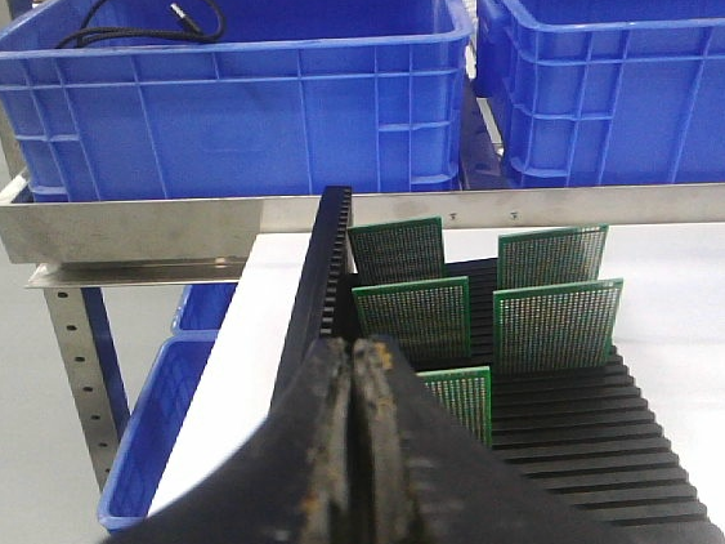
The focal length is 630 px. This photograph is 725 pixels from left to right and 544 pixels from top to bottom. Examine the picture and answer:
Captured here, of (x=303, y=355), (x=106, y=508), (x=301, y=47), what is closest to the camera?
(x=303, y=355)

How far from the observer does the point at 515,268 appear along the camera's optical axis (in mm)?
386

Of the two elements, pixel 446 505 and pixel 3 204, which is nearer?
pixel 446 505

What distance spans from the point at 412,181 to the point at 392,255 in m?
0.189

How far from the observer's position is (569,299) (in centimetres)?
31.3

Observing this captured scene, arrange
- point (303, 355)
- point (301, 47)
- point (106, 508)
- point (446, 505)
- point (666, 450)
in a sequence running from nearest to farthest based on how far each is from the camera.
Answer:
point (446, 505), point (303, 355), point (666, 450), point (301, 47), point (106, 508)

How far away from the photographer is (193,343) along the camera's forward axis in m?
0.982

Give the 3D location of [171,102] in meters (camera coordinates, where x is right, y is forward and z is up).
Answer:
(-0.164, 0.536, 0.146)

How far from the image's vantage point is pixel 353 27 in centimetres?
78.1

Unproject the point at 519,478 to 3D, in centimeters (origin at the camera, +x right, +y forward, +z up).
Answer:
(1.8, 7.4, -2.3)

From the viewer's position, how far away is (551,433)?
0.319 metres

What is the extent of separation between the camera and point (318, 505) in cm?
6.8

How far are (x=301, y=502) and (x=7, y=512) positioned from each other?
1396 mm

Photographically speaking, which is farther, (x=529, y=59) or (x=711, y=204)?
(x=711, y=204)

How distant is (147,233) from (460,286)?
381mm

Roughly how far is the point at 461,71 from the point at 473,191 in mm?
110

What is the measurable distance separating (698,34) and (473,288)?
0.280 meters

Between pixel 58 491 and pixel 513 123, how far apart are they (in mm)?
1141

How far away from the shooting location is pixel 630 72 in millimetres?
520

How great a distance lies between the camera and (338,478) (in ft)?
0.290

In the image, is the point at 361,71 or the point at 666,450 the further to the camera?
the point at 361,71

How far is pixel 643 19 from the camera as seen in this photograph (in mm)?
783

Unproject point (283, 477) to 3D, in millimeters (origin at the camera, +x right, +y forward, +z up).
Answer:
(-9, 73, -23)
